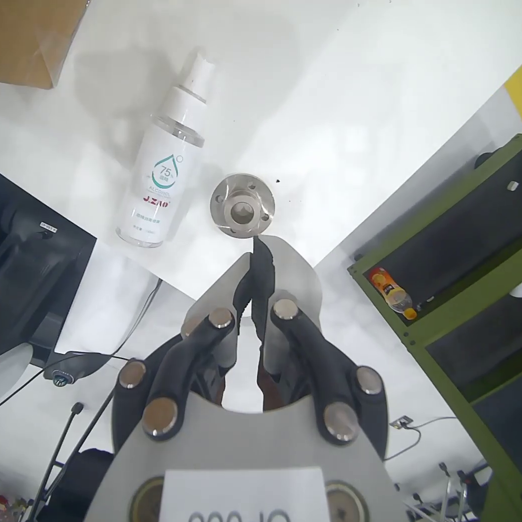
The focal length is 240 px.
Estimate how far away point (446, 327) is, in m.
0.488
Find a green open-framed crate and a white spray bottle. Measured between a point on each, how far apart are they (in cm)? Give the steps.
Green open-framed crate: pixel (503, 359), depth ≈ 60.2 cm
White spray bottle: pixel (168, 158), depth ≈ 16.4 cm
Gap in the image plane ≈ 82.9 cm
Depth gap = 60.2 - 16.4 = 43.8 cm
Total distance = √(gap in the image plane² + depth gap²) = √(82.9² + 43.8²) = 93.8 cm
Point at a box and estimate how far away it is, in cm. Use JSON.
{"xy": [13, 37], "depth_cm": 11.6}
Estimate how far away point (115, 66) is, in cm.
17.0
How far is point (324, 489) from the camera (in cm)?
4.5
